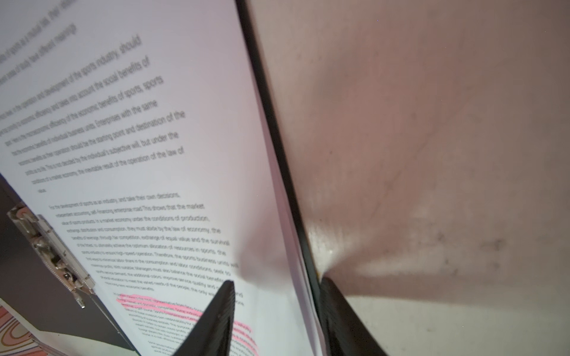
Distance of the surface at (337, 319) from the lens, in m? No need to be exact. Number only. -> 0.07
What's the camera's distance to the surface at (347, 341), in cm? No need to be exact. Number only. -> 6
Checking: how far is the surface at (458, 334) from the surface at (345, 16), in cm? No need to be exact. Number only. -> 12
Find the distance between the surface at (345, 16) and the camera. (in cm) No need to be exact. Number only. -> 5
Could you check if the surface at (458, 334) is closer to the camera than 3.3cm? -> nope
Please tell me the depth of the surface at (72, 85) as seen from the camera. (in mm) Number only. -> 87
